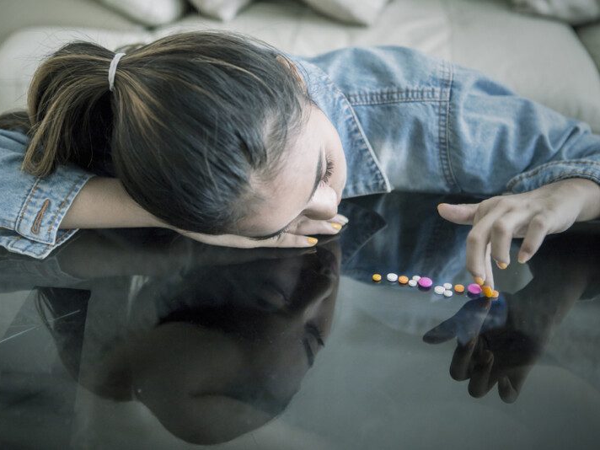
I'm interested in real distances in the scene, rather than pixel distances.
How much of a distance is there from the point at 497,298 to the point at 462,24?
0.72 m

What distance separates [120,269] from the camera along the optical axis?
0.70 m

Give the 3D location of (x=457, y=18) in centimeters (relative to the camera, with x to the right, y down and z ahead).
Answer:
(32, -41, 118)

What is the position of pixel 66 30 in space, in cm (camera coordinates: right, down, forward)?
(-46, -38, 117)

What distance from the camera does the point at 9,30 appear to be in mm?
1275

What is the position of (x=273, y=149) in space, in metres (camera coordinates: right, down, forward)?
(-0.03, -0.07, 0.57)

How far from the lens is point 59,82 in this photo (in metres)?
0.67

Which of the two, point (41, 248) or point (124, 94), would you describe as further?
point (41, 248)

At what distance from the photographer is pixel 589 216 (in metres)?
0.73

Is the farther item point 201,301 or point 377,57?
point 377,57

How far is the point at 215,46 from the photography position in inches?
23.1

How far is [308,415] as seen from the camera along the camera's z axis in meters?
0.52

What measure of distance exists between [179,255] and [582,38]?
0.94 meters

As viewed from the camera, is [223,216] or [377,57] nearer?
[223,216]

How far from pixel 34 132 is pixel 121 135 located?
9.3 inches

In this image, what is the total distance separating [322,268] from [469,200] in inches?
10.1

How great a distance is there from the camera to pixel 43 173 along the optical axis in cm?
73

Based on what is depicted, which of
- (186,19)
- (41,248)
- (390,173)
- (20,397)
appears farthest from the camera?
(186,19)

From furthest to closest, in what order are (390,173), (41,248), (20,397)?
(390,173) → (41,248) → (20,397)

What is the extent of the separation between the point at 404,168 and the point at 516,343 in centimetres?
34

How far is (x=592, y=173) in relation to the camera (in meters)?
0.72

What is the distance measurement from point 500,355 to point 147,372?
338 millimetres

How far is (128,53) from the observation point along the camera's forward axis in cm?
64
